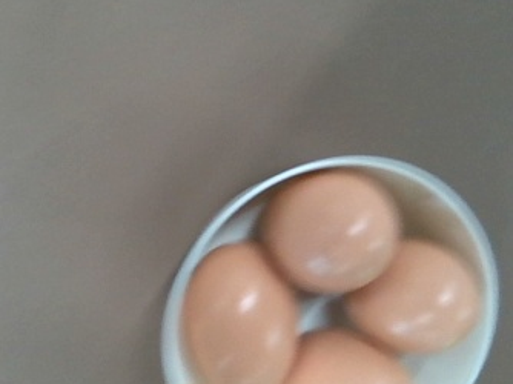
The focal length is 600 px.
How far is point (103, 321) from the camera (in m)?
0.235
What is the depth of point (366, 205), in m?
0.194
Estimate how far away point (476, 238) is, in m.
0.212
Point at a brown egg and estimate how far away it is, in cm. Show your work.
Position in the image: (421, 306)
Edge pixels: (378, 342), (461, 261)
Apparent size = √((461 − 378)² + (342 − 261)²) = 116 px
True size ≈ 4.1 cm
Distance = focal length × true size ÷ apparent size = 600 × 4.1 ÷ 116 = 21.2 cm
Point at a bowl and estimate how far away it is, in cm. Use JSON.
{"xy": [433, 211], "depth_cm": 21.4}
